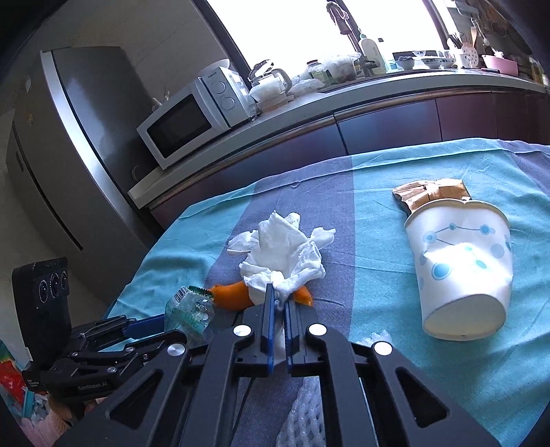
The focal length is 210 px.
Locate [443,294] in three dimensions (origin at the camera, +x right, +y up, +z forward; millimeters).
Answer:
(78, -26, 73)

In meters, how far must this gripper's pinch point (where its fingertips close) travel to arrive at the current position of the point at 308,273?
0.025

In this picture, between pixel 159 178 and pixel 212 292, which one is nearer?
pixel 212 292

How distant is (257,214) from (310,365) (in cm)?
25.0

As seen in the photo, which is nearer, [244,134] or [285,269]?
[285,269]

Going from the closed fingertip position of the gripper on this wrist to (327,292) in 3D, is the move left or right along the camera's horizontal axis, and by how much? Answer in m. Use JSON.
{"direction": "right", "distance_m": 0.039}

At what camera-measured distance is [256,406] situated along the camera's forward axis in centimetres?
11.0

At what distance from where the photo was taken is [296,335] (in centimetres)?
7.7

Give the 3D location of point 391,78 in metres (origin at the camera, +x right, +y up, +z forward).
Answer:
(0.346, 0.483, 0.429)

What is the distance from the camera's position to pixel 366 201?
217 mm

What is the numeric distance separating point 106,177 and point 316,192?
770 mm

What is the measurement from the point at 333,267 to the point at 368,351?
0.111 metres

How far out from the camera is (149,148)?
0.740 m

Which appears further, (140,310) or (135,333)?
(140,310)

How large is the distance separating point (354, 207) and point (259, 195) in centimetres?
17.1

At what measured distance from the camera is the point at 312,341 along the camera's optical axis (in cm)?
7.3

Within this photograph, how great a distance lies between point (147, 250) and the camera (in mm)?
717

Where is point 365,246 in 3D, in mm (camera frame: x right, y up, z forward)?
(79, -7, 175)

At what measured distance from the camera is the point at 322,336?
0.072 metres

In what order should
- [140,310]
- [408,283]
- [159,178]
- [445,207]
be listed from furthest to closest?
[159,178] → [140,310] → [408,283] → [445,207]

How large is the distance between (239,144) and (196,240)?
34.6 cm

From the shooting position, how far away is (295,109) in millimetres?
479

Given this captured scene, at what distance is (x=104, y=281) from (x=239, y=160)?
108.3 cm

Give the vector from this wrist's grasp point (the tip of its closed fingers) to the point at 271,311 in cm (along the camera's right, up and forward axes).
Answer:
(-0.3, 0.3, -3.5)

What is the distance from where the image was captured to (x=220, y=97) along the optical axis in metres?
0.623

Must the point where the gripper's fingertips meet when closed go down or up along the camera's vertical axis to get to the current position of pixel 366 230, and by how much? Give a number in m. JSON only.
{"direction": "up", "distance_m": 0.044}

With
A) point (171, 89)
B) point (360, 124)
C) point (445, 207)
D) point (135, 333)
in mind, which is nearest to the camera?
point (445, 207)
